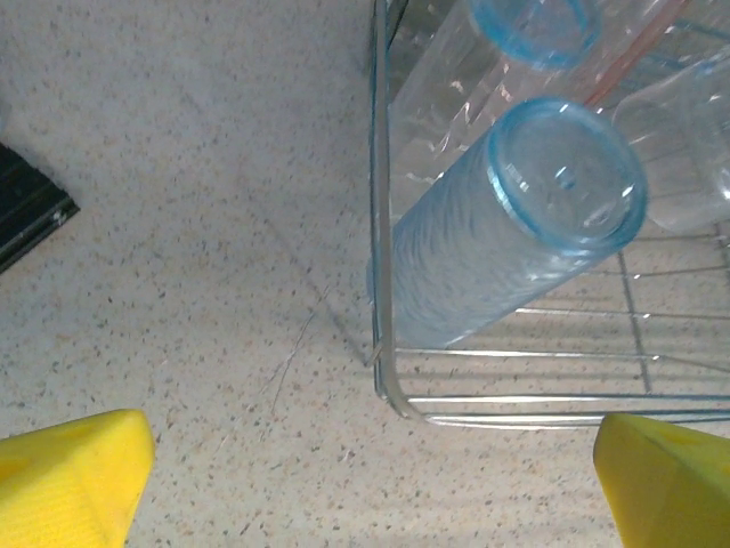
From the viewpoint of this photo, point x=505, y=142 is 6.1 inches away.
The z-distance from the camera to point x=147, y=512 is 9.0 inches.
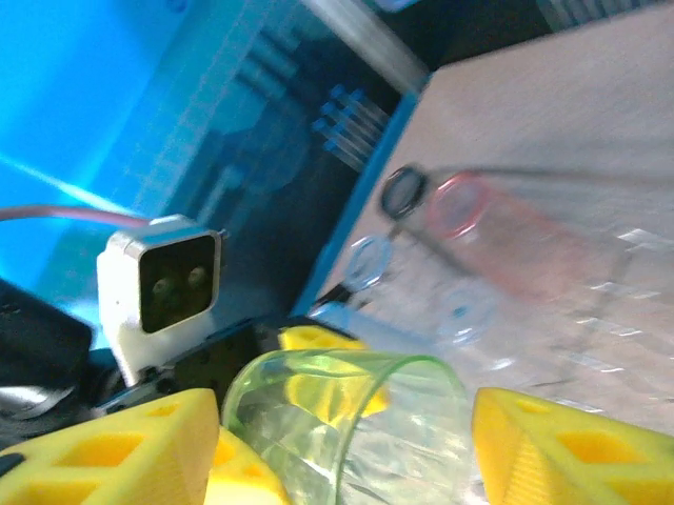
From the viewpoint of this photo, point x=289, y=489 is 5.1 inches away.
The z-distance from the camera to point x=544, y=189 is 18.9 inches.
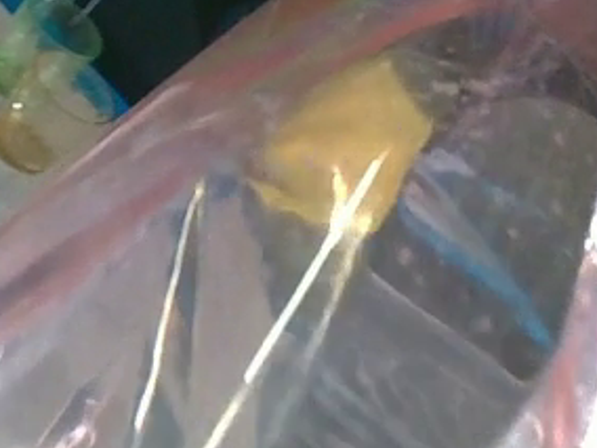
From the viewpoint of this photo, point x=137, y=70 is 32.0 inches away.
The z-distance from the camera to point x=108, y=41 is 31.8 inches.
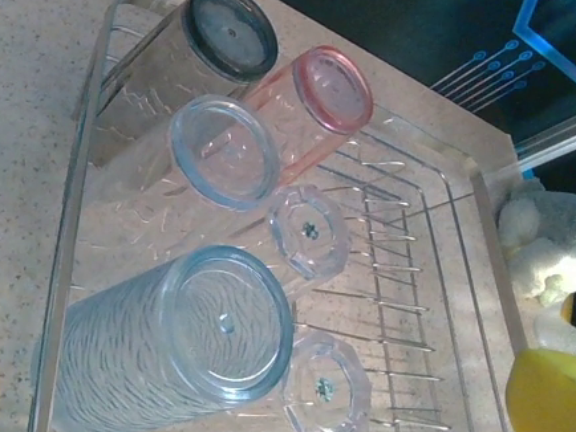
From the viewpoint of this photo, point x=63, y=272 is 9.1 inches away.
The z-distance from the camera to point x=335, y=380 is 12.1 inches.
